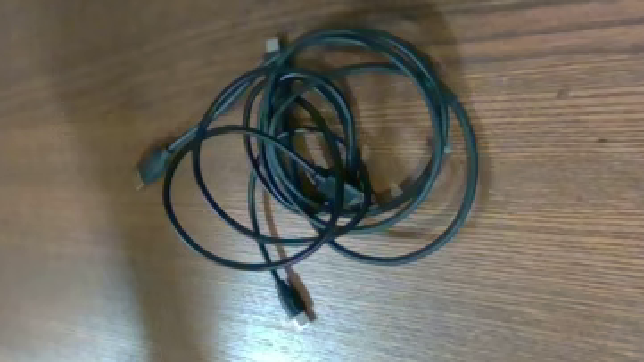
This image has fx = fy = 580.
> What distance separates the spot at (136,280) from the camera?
39.7 cm
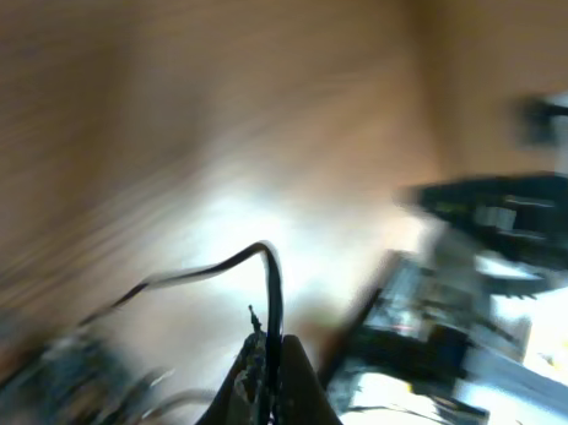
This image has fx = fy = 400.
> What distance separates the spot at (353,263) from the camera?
58.9 cm
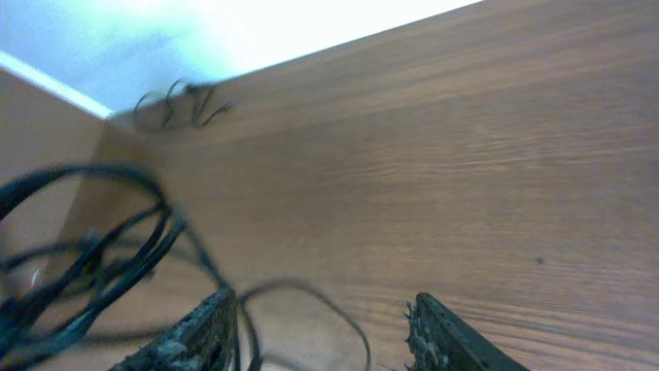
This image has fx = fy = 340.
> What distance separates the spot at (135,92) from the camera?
76.3 cm
